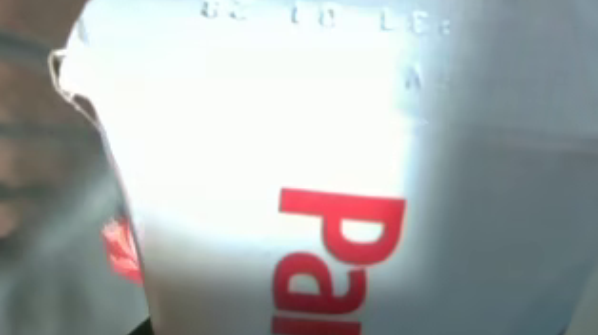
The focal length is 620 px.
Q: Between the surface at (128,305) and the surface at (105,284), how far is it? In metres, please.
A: 0.016 metres
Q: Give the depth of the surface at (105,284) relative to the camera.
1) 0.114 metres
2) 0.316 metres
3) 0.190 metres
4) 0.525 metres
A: 2) 0.316 metres
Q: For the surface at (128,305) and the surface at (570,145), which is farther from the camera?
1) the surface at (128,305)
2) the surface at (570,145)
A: 1) the surface at (128,305)
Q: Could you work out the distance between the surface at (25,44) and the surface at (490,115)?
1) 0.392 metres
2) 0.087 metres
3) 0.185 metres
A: 3) 0.185 metres
